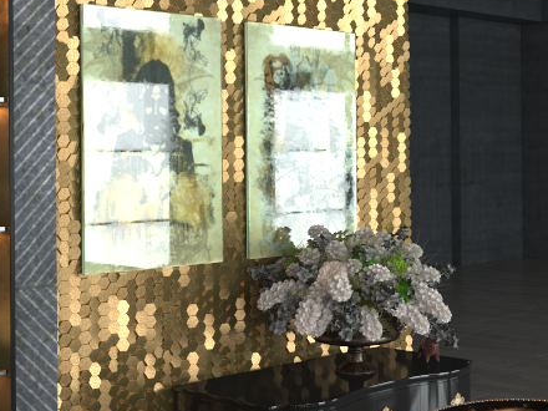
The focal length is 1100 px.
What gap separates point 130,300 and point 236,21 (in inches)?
52.5

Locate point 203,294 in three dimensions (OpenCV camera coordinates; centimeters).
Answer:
(-30, 39, 489)

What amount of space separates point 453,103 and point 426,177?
1269 millimetres

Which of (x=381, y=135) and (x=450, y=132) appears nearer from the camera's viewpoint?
(x=381, y=135)

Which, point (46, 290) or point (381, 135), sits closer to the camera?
point (46, 290)

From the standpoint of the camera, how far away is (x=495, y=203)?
57.0ft

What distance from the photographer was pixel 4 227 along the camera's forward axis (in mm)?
3883

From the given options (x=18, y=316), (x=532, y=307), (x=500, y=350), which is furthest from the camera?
(x=532, y=307)

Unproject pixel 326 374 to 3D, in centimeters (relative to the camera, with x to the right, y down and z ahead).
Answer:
(24, 74, 491)

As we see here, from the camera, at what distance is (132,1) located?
4586mm

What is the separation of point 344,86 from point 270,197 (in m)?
0.73

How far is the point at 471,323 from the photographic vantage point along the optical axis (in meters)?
11.1

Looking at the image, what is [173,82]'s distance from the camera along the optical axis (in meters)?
4.70

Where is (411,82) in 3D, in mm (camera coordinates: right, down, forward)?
(2037, -1816, 16194)

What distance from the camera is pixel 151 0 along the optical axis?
4639mm

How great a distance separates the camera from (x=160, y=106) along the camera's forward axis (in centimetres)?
465

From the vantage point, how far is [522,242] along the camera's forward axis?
17.9m

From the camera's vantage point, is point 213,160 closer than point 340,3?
Yes

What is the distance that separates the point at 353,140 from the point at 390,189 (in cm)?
41

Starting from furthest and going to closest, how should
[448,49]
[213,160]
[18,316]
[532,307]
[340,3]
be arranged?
[448,49]
[532,307]
[340,3]
[213,160]
[18,316]

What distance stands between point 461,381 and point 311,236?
3.08 feet

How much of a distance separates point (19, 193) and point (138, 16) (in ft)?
3.31

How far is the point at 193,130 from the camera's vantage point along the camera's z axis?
15.7 feet
